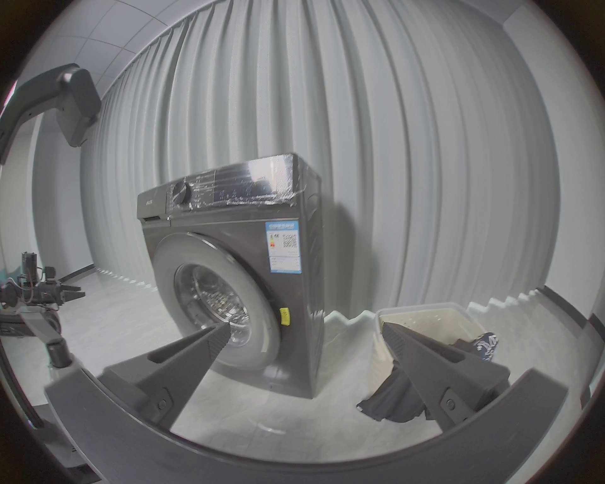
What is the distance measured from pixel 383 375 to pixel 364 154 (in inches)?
35.56

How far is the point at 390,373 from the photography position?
32.6 cm

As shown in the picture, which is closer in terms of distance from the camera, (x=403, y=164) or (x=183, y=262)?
(x=183, y=262)

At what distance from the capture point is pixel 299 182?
295 mm

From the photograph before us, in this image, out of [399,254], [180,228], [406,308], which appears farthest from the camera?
[399,254]

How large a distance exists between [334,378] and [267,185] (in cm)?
80.5

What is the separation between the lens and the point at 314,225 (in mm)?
459

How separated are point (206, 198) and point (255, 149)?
0.666m

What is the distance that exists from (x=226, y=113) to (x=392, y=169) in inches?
40.34

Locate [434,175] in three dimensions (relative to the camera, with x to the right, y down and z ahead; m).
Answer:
(0.653, -0.330, 0.645)

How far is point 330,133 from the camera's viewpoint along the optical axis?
0.768 metres

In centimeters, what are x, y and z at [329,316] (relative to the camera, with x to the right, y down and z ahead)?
(17.5, 49.0, 101.6)

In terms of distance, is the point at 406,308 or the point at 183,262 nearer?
the point at 183,262

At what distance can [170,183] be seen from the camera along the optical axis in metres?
0.361

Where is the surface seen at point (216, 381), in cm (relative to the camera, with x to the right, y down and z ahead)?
(-40.2, 65.6, 56.6)

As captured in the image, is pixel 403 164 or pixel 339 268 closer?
pixel 403 164

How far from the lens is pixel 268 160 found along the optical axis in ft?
0.964

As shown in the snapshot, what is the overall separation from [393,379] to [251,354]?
1.308 feet

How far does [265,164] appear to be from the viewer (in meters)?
0.295

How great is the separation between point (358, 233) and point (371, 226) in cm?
11.1

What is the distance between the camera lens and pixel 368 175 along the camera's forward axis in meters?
0.765

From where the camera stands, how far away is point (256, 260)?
0.352m

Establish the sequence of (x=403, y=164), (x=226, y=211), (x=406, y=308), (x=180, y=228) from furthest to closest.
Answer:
1. (x=403, y=164)
2. (x=406, y=308)
3. (x=180, y=228)
4. (x=226, y=211)
